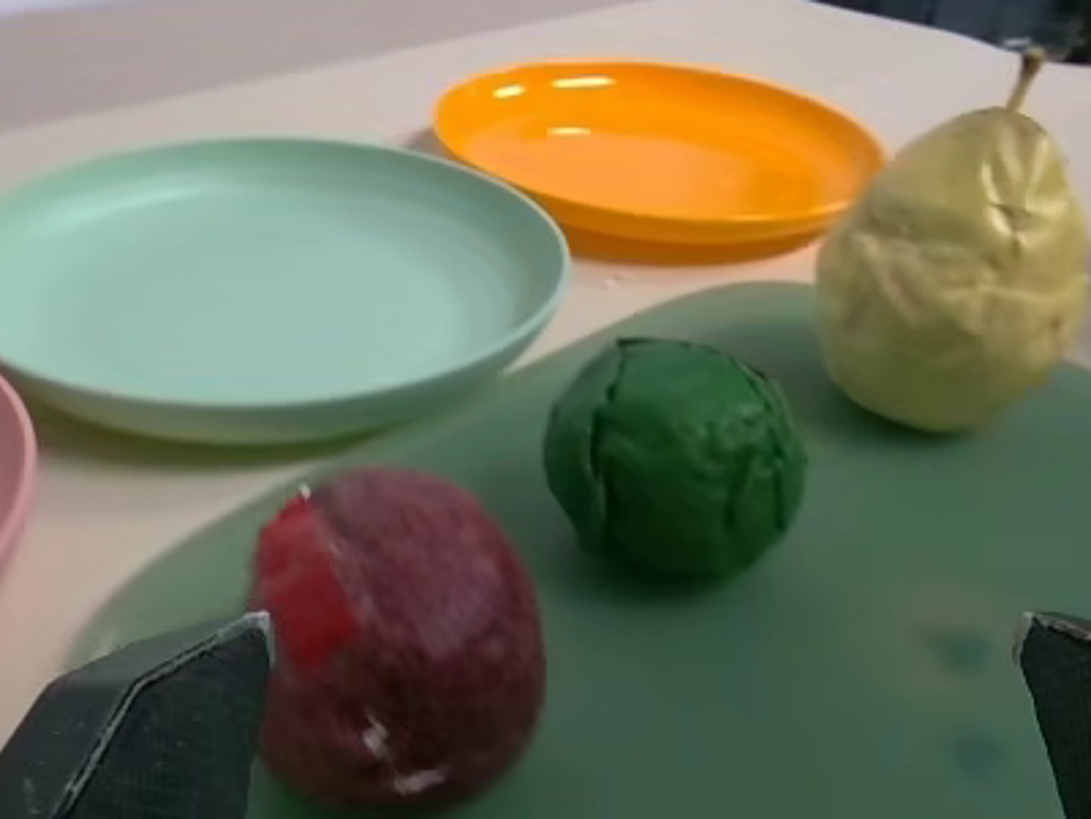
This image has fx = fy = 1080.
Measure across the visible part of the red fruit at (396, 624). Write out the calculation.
Physical span ≈ 6.0 cm
Endpoints: (382, 469), (413, 810)
Span in pixels = √((413 − 382)² + (810 − 469)²) = 342 px
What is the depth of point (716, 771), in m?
0.21
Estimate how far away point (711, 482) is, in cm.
22.9
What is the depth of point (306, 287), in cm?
36.5
